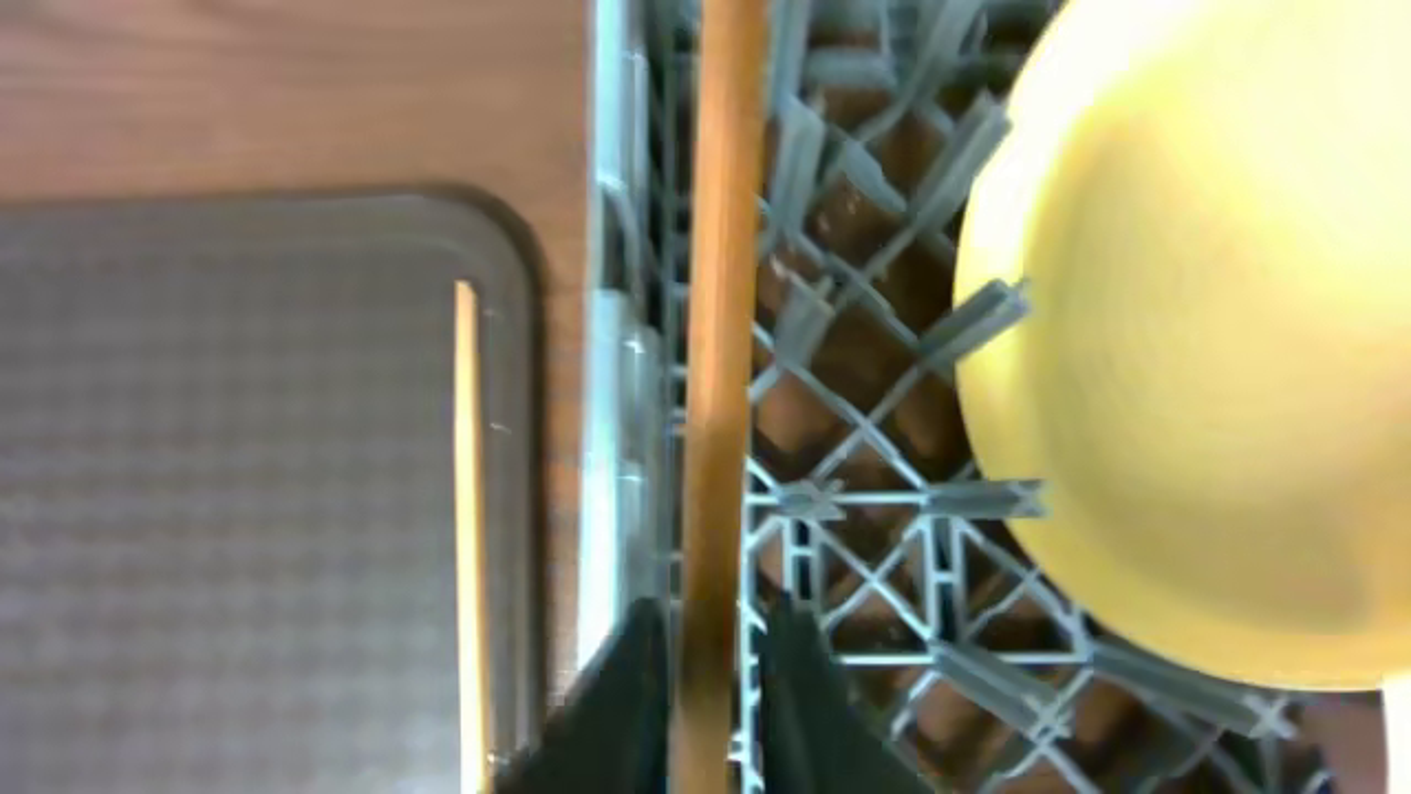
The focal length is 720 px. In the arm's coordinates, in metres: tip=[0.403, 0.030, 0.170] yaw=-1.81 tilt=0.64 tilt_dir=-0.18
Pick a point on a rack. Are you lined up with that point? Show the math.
Rack: at (885, 550)
Spot straight below the gripper: (697, 655)
Error right in the image ~ 0.059 m
Error up in the image ~ 0.012 m
Image right, in the arm's axes = (cos(yaw), sin(yaw)) = (cos(-1.81), sin(-1.81)) = (-0.237, -0.972)
Image up, in the arm's axes = (-sin(yaw), cos(yaw)) = (0.972, -0.237)
Move = error right * image right + error up * image up = 0.059 * (-0.237, -0.972) + 0.012 * (0.972, -0.237) = (-0.002, -0.060) m
New position = tip + move = (0.403, 0.030) + (-0.002, -0.060) = (0.401, -0.030) m
Distance to move = sqrt((-0.002)**2 + (-0.060)**2) = 0.060 m
Lined up (within 0.02 m)? 0.060 >= 0.02, so no
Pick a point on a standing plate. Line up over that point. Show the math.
Standing plate: at (1193, 331)
Spot straight below the gripper: (697, 655)
Error right in the image ~ 0.131 m
Error up in the image ~ 0.072 m
Image right, in the arm's axes = (cos(yaw), sin(yaw)) = (cos(-1.81), sin(-1.81)) = (-0.237, -0.972)
Image up, in the arm's axes = (-sin(yaw), cos(yaw)) = (0.972, -0.237)
Move = error right * image right + error up * image up = 0.131 * (-0.237, -0.972) + 0.072 * (0.972, -0.237) = (0.039, -0.144) m
New position = tip + move = (0.403, 0.030) + (0.039, -0.144) = (0.442, -0.114) m
Distance to move = sqrt(0.039**2 + (-0.144)**2) = 0.149 m
Lined up to begin with (within 0.02 m)? 0.149 >= 0.02, so no
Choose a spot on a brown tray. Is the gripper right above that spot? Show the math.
Brown tray: at (221, 486)
Spot straight below the gripper: (697, 655)
Error right in the image ~ -0.194 m
Error up in the image ~ 0.034 m
Image right, in the arm's axes = (cos(yaw), sin(yaw)) = (cos(-1.81), sin(-1.81)) = (-0.237, -0.972)
Image up, in the arm's axes = (-sin(yaw), cos(yaw)) = (0.972, -0.237)
Move = error right * image right + error up * image up = -0.194 * (-0.237, -0.972) + 0.034 * (0.972, -0.237) = (0.079, 0.181) m
New position = tip + move = (0.403, 0.030) + (0.079, 0.181) = (0.482, 0.211) m
Distance to move = sqrt(0.079**2 + 0.181**2) = 0.197 m
Lined up (within 0.02 m)? 0.197 >= 0.02, so no
